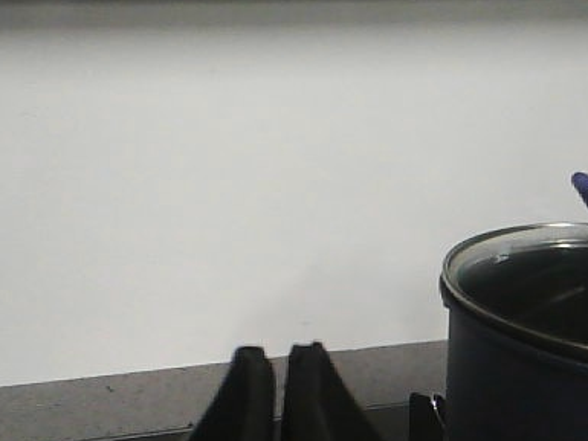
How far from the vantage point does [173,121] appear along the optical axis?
21.17 inches

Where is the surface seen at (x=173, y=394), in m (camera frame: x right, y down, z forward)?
(-0.088, 0.127, 0.555)

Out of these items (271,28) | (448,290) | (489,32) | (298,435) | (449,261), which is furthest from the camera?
(489,32)

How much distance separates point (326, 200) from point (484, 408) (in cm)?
28.0

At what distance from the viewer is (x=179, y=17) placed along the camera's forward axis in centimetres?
51.9

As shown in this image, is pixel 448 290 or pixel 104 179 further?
pixel 104 179

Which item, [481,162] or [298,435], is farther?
[481,162]

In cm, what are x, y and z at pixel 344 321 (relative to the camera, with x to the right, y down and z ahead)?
(4.1, 8.2, 61.6)

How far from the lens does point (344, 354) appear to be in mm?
617

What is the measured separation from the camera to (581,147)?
2.039ft

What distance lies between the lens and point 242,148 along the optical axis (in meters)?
0.56

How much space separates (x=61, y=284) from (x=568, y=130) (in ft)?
1.36

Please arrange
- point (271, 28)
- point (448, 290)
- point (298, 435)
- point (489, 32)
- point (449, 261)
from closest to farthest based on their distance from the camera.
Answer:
point (298, 435), point (448, 290), point (449, 261), point (271, 28), point (489, 32)

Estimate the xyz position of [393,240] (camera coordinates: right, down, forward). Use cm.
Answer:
(8.0, 1.6, 60.6)

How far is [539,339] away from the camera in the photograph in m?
0.29

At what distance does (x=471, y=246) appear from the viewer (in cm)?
39.4

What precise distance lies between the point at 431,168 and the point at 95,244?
264 mm

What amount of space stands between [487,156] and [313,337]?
202 millimetres

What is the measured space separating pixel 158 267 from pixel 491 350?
313mm

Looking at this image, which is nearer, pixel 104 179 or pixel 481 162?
pixel 104 179

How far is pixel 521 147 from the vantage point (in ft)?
2.00

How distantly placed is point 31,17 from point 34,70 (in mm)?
35

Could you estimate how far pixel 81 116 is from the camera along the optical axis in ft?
1.71
